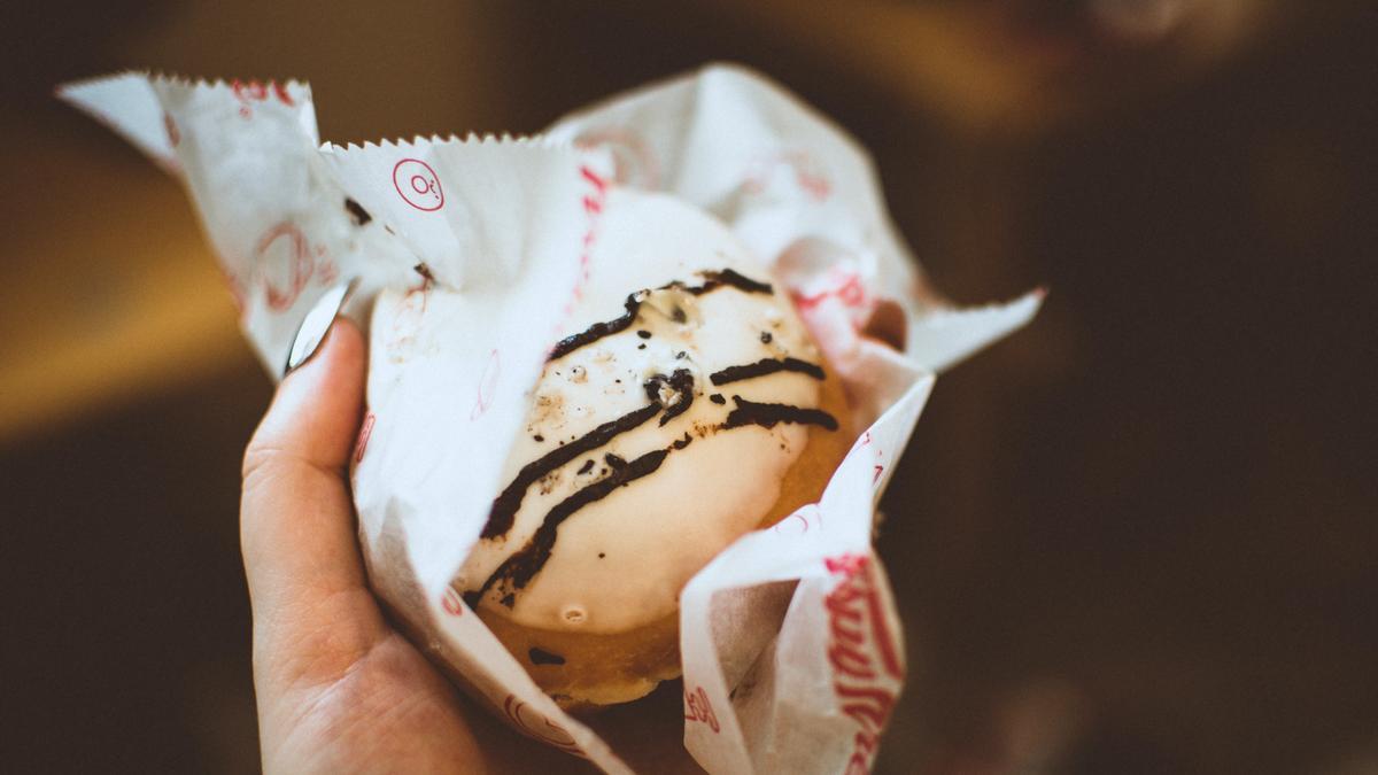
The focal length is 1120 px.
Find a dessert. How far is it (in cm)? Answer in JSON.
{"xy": [648, 452], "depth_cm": 19.8}
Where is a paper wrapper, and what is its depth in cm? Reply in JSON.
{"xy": [502, 315], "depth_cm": 20.3}
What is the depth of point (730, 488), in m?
0.20
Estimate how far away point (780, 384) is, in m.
0.21
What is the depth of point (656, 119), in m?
0.29
